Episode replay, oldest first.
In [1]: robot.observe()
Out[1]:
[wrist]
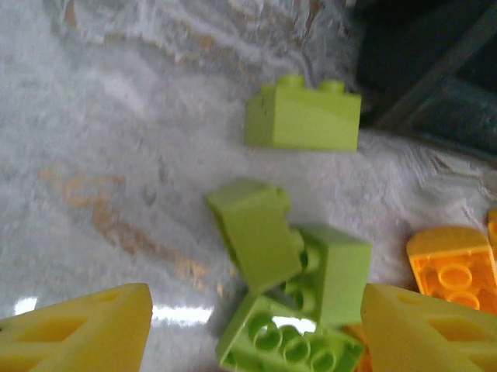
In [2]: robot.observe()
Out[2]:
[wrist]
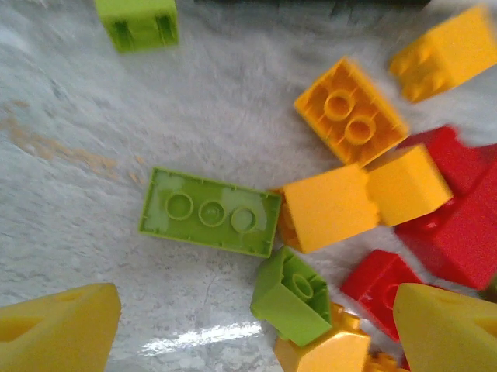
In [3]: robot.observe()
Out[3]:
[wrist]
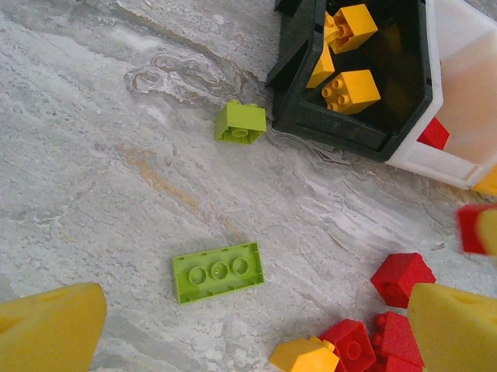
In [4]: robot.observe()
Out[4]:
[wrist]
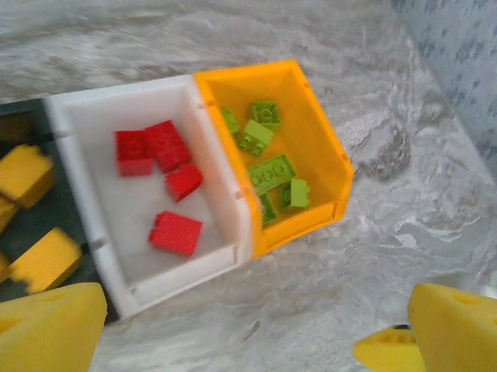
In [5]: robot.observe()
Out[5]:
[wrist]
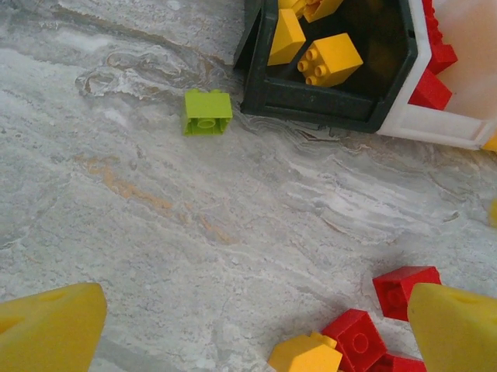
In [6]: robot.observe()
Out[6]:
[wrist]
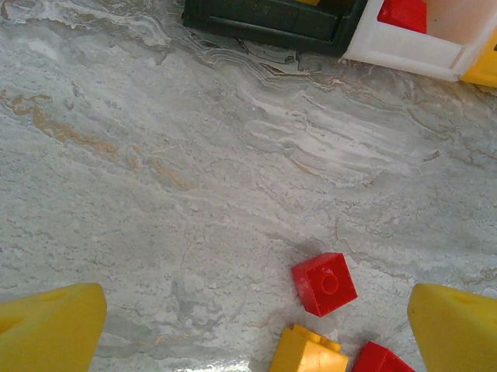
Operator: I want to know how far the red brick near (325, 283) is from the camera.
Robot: about 20.0 cm
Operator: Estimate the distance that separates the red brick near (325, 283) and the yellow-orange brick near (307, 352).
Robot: about 4.3 cm
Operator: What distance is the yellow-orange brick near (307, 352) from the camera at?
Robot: about 17.8 cm
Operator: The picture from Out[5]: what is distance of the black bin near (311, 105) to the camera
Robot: about 23.2 cm
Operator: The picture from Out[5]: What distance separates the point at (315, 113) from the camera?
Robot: about 23.6 cm
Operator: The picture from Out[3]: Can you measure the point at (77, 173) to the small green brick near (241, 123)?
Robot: about 11.8 cm
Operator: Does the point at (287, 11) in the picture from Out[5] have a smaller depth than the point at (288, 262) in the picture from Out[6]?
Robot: no
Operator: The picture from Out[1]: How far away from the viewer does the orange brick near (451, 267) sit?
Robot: about 13.7 cm
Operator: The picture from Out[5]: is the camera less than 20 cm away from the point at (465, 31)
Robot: no
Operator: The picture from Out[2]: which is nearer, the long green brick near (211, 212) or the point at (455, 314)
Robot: the point at (455, 314)
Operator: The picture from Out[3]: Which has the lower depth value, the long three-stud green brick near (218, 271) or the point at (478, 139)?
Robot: the long three-stud green brick near (218, 271)
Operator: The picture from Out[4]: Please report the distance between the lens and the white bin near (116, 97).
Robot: about 25.6 cm
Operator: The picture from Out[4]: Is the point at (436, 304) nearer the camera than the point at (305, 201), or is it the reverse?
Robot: the point at (436, 304)
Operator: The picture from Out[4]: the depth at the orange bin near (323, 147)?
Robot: about 32.4 cm
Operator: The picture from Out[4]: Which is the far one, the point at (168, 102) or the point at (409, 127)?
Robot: the point at (409, 127)
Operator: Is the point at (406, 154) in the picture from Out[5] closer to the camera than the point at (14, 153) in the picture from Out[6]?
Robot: no
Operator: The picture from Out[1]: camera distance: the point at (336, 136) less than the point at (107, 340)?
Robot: no
